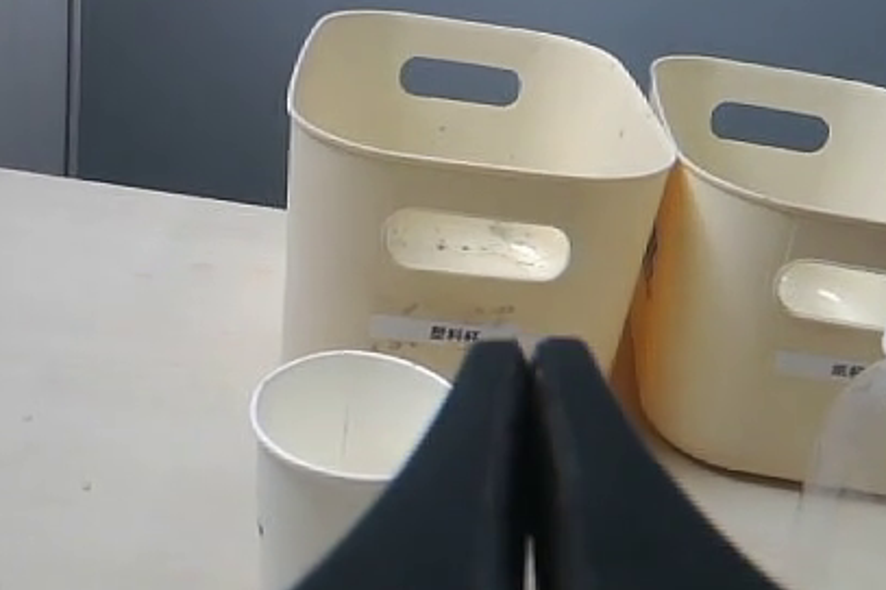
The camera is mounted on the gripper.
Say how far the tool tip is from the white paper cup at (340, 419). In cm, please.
About 27.4 cm straight-line.

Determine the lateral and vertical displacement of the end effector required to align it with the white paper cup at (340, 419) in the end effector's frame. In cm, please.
The gripper should go 6.3 cm to the left and 15.3 cm down.

